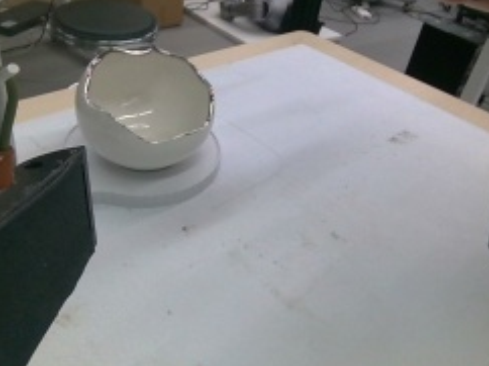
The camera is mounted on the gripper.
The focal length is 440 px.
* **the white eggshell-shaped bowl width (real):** 131 millimetres
